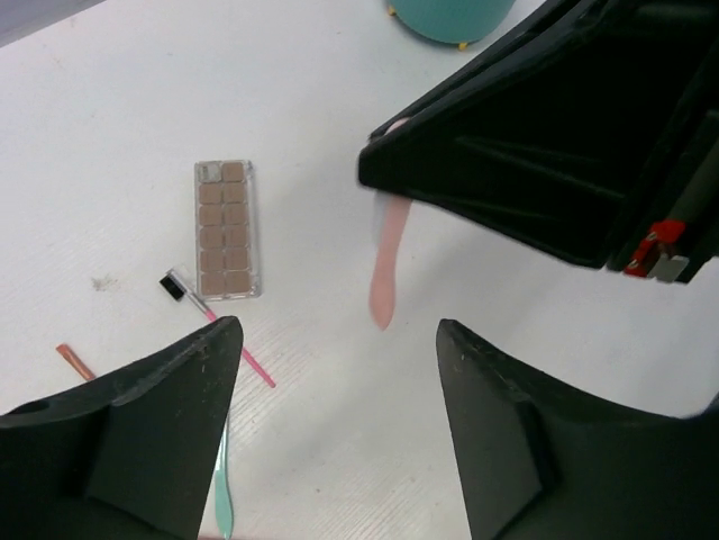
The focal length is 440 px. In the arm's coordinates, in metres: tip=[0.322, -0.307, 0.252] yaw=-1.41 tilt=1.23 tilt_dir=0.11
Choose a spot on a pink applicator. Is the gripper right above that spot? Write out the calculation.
Pink applicator: at (173, 284)
Where the gripper would land: (304, 390)
Offset right in the picture ~ -0.114 m
Offset up in the picture ~ 0.083 m
Picture right, in the arm's axes = (cos(yaw), sin(yaw)) = (cos(-1.41), sin(-1.41)) = (0.160, -0.987)
Picture up, in the arm's axes = (-sin(yaw), cos(yaw)) = (0.987, 0.160)
Move = offset right * picture right + offset up * picture up = -0.114 * (0.160, -0.987) + 0.083 * (0.987, 0.160) = (0.064, 0.126) m
New position = tip + move = (0.322, -0.307) + (0.064, 0.126) = (0.386, -0.181) m
Length of the move = sqrt(0.064**2 + 0.126**2) = 0.141 m
Lined up (within 0.02 m)? 0.141 >= 0.02, so no
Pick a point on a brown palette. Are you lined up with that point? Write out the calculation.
Brown palette: at (228, 275)
Where the gripper would land: (304, 390)
Offset right in the picture ~ -0.069 m
Offset up in the picture ~ 0.092 m
Picture right, in the arm's axes = (cos(yaw), sin(yaw)) = (cos(-1.41), sin(-1.41)) = (0.160, -0.987)
Picture up, in the arm's axes = (-sin(yaw), cos(yaw)) = (0.987, 0.160)
Move = offset right * picture right + offset up * picture up = -0.069 * (0.160, -0.987) + 0.092 * (0.987, 0.160) = (0.080, 0.083) m
New position = tip + move = (0.322, -0.307) + (0.080, 0.083) = (0.402, -0.224) m
Length of the move = sqrt(0.080**2 + 0.083**2) = 0.115 m
Lined up (within 0.02 m)? 0.115 >= 0.02, so no
